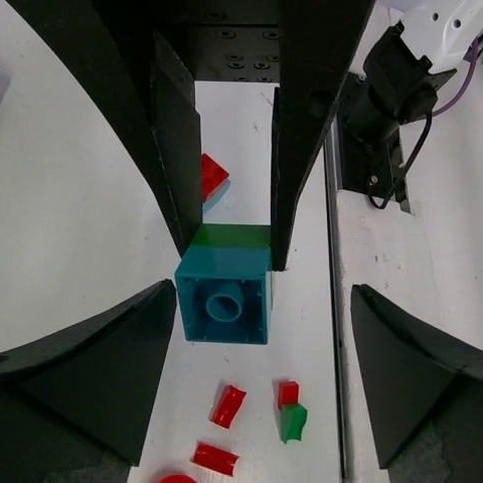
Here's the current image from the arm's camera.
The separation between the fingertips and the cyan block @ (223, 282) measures 16mm.
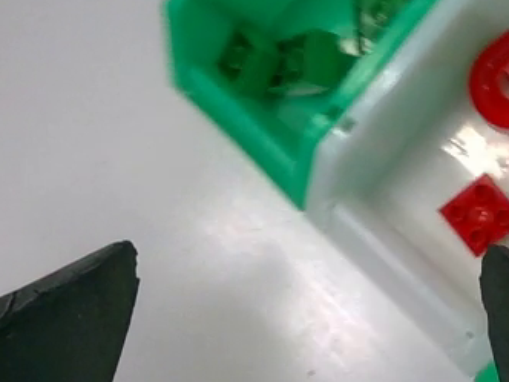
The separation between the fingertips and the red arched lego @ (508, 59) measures 208mm.
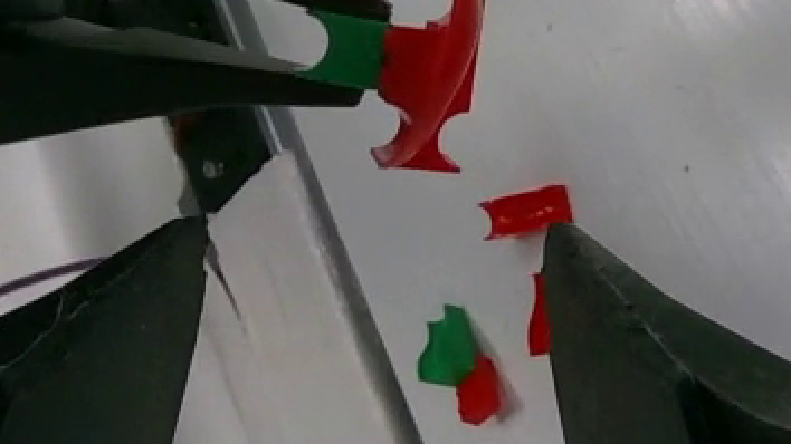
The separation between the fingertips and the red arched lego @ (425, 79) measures 49mm.
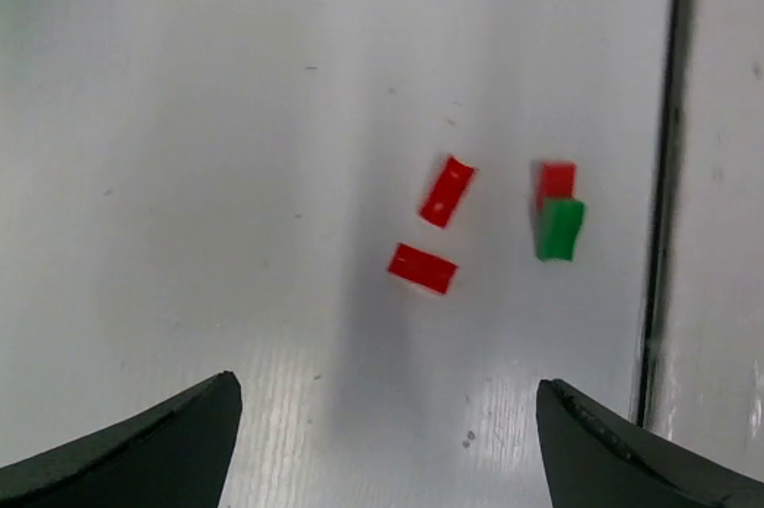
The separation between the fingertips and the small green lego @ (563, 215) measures 165mm.
